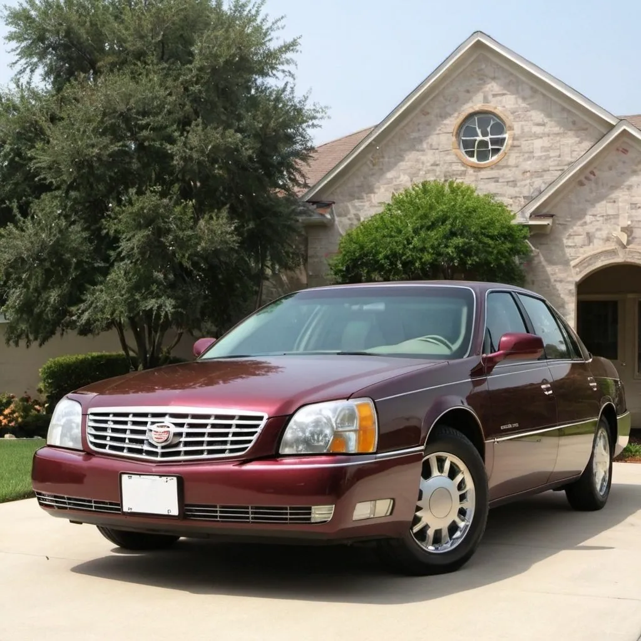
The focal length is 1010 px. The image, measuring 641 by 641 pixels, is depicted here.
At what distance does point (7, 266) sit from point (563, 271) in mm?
9146

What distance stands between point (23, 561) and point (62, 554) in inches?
10.2

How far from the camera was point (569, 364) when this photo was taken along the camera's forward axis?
7.38 meters

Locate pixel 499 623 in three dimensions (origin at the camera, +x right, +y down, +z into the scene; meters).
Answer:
(0.80, 1.36, 4.55)

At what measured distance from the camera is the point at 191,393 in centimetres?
514

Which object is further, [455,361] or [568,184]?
[568,184]

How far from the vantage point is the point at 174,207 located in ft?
52.2

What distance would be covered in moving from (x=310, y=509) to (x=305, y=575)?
95 centimetres

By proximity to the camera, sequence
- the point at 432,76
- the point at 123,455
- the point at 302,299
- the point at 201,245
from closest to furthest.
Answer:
the point at 123,455 < the point at 302,299 < the point at 201,245 < the point at 432,76

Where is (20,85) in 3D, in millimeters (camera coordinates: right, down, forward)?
(-5149, -4041, 17422)

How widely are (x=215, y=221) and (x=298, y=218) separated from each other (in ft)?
9.33

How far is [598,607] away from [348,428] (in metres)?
1.49

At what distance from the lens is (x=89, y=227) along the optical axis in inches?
656

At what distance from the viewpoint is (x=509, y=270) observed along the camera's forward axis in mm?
16750

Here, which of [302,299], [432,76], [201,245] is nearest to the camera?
[302,299]

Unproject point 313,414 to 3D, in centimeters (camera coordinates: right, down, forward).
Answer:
(-3, 45, 488)

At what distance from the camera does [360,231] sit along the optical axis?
17.0 meters

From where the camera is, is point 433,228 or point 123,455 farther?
point 433,228

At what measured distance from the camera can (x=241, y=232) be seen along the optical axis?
17.1 metres

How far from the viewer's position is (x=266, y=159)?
17.3 meters

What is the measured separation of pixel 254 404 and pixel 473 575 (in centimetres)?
160

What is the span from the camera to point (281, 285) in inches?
766

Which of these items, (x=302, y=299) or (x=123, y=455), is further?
(x=302, y=299)
